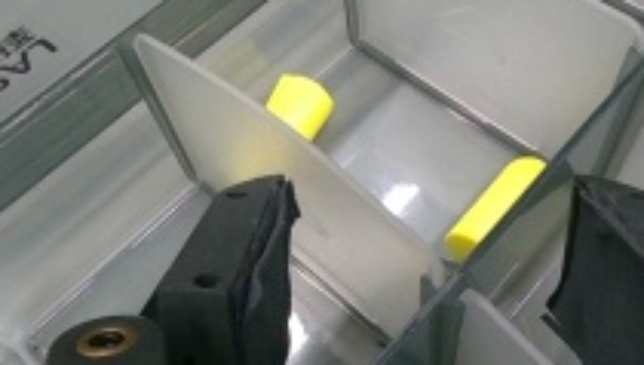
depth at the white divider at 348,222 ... 0.090 m
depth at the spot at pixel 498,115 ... 0.135 m
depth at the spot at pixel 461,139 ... 0.140 m
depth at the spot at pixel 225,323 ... 0.062 m
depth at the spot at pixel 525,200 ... 0.080 m
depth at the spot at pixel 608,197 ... 0.078 m
